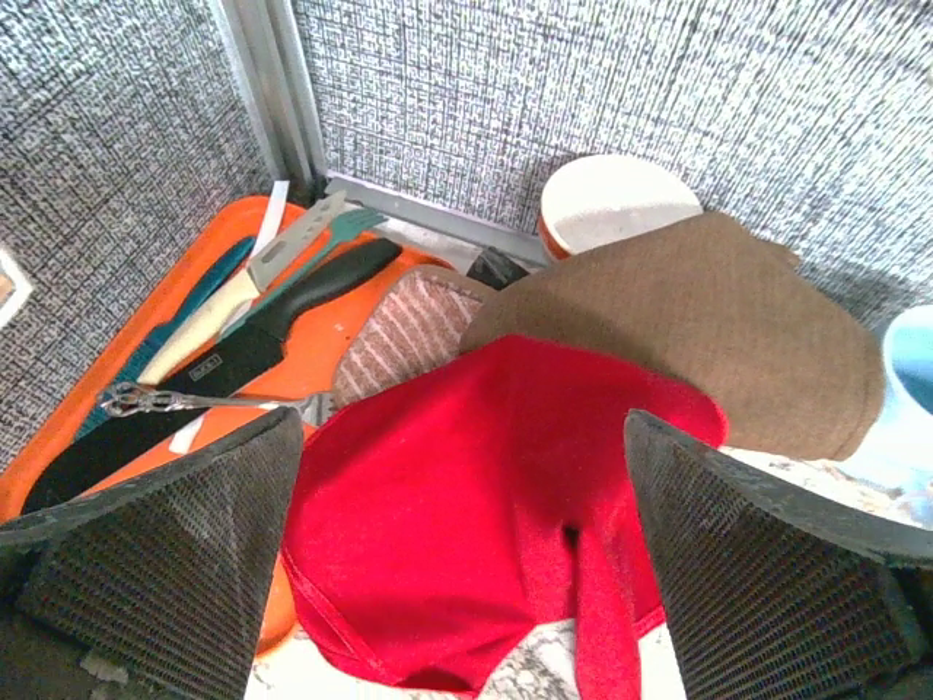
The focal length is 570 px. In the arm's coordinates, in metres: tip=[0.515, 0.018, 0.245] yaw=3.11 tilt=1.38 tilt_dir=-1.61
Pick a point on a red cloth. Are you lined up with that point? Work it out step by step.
Red cloth: at (464, 516)
Where the gripper would land if it went straight down: (439, 554)
Offset right in the picture ≈ 0.013 m
Offset up in the picture ≈ 0.017 m
Picture right, in the arm's axes = (cos(yaw), sin(yaw)) = (cos(3.11), sin(3.11)) = (-1.000, 0.032)
Picture up, in the arm's axes = (-sin(yaw), cos(yaw)) = (-0.032, -1.000)
Move = offset right * picture right + offset up * picture up = 0.013 * (-1.000, 0.032) + 0.017 * (-0.032, -1.000) = (-0.014, -0.017) m
Goal = tip + move = (0.515, 0.018) + (-0.014, -0.017) = (0.501, 0.001) m
Distance to move = sqrt((-0.014)^2 + (-0.017)^2) = 0.022 m
Lined up (within 0.02 m)? 0.022 >= 0.02, so no
